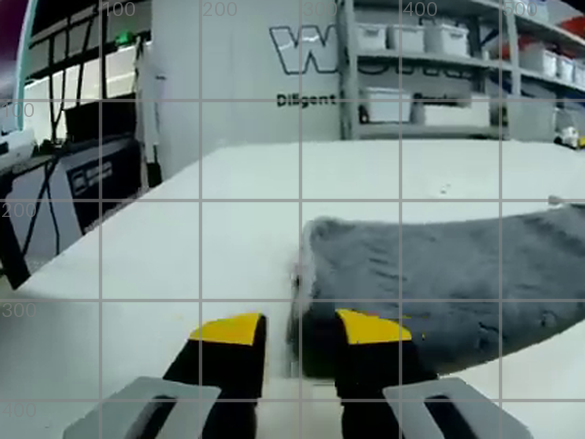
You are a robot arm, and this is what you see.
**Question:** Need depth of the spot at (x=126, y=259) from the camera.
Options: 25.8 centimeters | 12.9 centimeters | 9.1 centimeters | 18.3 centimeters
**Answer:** 25.8 centimeters

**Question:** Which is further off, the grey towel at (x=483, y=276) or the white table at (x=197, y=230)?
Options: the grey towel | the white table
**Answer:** the white table

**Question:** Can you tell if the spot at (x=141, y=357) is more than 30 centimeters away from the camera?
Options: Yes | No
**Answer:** No

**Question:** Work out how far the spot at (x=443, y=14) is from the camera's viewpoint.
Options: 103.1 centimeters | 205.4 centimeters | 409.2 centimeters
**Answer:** 205.4 centimeters

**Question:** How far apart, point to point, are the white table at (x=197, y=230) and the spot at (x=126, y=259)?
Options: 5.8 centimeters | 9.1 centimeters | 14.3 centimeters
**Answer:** 9.1 centimeters

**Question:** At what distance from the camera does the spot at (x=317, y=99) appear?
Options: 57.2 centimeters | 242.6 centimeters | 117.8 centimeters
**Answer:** 242.6 centimeters

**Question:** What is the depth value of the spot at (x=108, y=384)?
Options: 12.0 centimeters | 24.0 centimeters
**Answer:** 12.0 centimeters

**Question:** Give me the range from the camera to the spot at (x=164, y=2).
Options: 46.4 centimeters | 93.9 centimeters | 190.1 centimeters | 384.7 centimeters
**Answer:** 190.1 centimeters

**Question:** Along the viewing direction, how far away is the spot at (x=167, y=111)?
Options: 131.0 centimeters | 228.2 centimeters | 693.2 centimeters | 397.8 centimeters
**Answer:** 228.2 centimeters

